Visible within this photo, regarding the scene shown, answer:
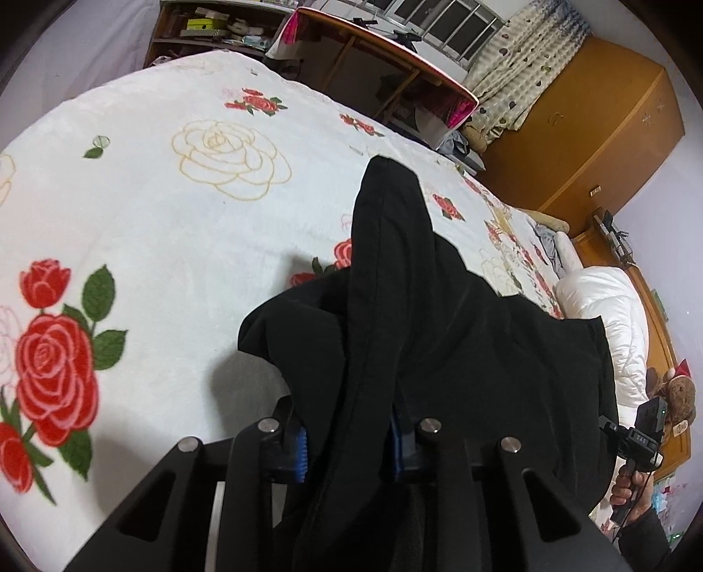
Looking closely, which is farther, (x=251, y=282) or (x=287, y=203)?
(x=287, y=203)

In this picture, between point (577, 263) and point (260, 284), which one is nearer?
point (260, 284)

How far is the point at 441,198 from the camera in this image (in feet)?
2.06

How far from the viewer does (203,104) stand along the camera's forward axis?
33.4cm

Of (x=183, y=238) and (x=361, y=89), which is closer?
(x=183, y=238)

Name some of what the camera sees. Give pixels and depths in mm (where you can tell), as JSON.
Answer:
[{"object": "wooden desk", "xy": [387, 53]}, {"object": "large black garment", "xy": [440, 335]}, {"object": "orange wardrobe", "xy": [593, 132]}, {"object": "white rose-print blanket", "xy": [154, 229], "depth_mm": 196}, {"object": "white duvet", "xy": [615, 317]}]

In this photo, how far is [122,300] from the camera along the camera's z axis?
0.15 metres

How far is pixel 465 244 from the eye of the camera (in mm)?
536

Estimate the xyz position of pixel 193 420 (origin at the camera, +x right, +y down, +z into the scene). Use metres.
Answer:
(-0.105, 0.080, 0.150)

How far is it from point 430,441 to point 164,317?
0.643ft

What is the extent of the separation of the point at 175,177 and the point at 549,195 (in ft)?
5.04

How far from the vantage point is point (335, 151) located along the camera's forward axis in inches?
18.41

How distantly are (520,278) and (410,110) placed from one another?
1.12 m

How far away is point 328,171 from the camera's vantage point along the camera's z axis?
0.41m

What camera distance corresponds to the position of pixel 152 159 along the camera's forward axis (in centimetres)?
22.3

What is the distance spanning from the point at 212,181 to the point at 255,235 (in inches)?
3.73

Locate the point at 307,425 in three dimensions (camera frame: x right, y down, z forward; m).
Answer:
(-0.013, 0.041, 0.083)

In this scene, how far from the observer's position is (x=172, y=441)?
0.438 feet
